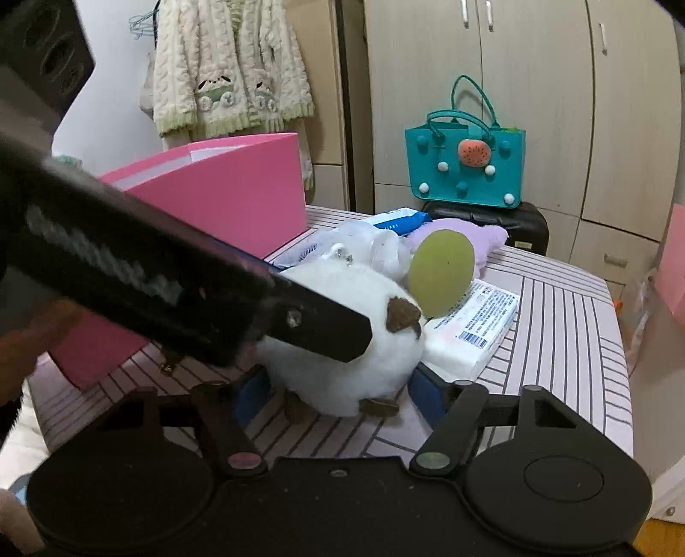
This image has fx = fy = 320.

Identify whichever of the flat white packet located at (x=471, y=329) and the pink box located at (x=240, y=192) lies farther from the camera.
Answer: The pink box.
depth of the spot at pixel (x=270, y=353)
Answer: 13.1 cm.
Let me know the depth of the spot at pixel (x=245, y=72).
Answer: 78.6 cm.
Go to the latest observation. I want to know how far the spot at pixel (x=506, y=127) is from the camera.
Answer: 71.7 cm.
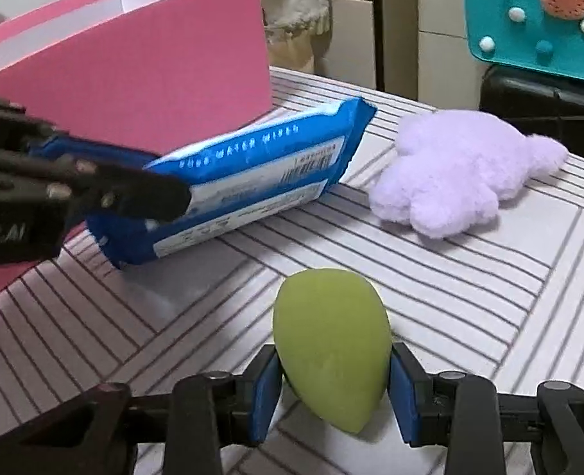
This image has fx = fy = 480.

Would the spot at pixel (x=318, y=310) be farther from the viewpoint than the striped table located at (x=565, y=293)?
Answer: No.
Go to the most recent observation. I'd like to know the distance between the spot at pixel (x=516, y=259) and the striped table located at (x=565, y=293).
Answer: 2.9 cm.
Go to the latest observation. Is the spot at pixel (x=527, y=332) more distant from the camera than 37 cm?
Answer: No.
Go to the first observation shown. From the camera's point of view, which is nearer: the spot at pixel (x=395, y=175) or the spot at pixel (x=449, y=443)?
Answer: The spot at pixel (x=449, y=443).
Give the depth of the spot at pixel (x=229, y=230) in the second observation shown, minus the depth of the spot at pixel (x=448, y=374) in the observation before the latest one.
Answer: 8.8 cm.
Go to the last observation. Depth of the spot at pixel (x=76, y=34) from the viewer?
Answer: 21.2 cm.
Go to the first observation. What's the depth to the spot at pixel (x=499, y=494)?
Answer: 4.5 cm.
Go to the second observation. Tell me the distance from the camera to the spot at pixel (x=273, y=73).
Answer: 40.9 cm.
